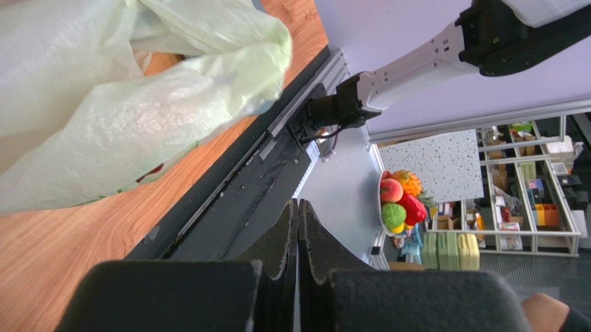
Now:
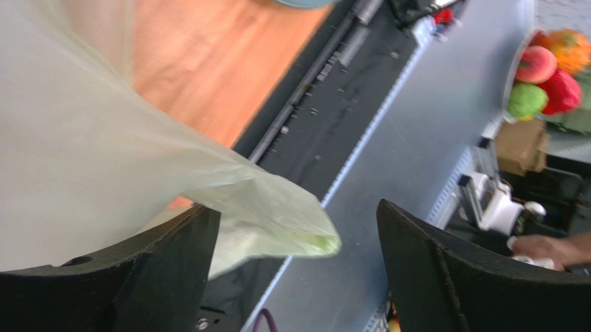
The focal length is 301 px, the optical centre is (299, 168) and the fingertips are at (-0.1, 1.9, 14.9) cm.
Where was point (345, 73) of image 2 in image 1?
[263, 165]
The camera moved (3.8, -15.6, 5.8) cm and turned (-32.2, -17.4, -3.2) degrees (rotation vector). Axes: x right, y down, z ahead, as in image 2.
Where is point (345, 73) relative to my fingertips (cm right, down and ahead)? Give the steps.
Match in image 1: (263, 165)
Lens distortion: small
Corrected for the turn = (263, 165) rotated by (32.2, 17.4, 3.2) degrees = (366, -28)
Shift in y = -28 − 73 = -101 px
Pixels from centre = -28 − 168 = -196 px
Depth = (focal length × move down − pixels from centre × move ahead) / shift = (301 × (-15.6) − (-196) × 5.8) / (-101) = (-4695.6 − (-1136.8)) / (-101) = -3558.8 / (-101) = 35.2 cm
Right of the camera = (x − centre x) × depth / focal length = (345 − 299) × 35.2 / 301 = 5.4 cm
Down from the camera = (y − centre y) × depth / focal length = (73 − 168) × 35.2 / 301 = -11.1 cm
Offset = (right, down, depth) − fingertips = (5.4, -11.1, 35.2) − (-0.1, 1.9, 14.9) = (5.5, -13.0, 20.3) cm
Would closing now pinch that exact spot? no
